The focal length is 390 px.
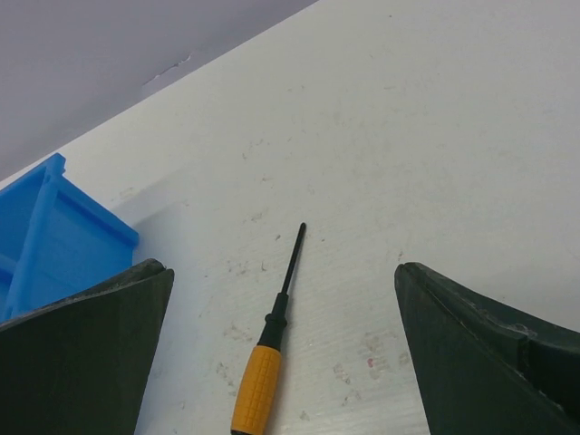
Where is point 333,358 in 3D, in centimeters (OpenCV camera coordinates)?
(2.7, 9.0, 25.0)

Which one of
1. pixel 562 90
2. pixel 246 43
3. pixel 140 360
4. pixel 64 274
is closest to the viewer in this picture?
pixel 140 360

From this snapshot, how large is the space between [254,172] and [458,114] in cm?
18.9

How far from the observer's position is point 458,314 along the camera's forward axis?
9.5 centimetres

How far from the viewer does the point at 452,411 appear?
0.323ft

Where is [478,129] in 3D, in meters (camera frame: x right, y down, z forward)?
(0.142, -0.067, 0.295)

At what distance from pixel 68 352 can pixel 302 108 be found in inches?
14.29

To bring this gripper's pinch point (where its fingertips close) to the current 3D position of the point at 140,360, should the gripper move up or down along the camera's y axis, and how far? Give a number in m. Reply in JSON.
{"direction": "down", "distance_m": 0.026}

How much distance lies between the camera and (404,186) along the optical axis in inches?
11.71

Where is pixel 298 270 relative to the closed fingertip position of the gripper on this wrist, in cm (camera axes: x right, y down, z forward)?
(1.0, 2.2, 15.0)

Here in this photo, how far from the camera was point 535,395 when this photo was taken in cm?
6.5

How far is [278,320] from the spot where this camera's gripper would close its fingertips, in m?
0.134

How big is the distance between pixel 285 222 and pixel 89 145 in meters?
0.438

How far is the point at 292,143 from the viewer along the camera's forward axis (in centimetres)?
38.6

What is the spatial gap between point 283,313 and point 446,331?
186mm

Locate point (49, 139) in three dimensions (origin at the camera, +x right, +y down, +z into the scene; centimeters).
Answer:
(-44.4, -14.5, 71.8)

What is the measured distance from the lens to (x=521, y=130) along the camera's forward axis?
0.911 ft

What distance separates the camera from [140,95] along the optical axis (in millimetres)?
667

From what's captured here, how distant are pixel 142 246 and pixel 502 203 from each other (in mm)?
330

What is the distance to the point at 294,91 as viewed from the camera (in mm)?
434

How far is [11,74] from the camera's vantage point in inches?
24.29

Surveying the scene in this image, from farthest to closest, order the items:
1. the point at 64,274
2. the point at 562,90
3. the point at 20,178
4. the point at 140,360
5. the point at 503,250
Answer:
1. the point at 20,178
2. the point at 64,274
3. the point at 562,90
4. the point at 503,250
5. the point at 140,360

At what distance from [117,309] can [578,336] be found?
106mm

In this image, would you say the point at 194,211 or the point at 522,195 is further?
the point at 194,211

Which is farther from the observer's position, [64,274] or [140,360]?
[64,274]

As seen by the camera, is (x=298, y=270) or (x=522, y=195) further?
(x=298, y=270)

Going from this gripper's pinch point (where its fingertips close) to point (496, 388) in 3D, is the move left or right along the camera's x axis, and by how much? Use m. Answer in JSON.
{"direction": "right", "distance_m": 0.045}
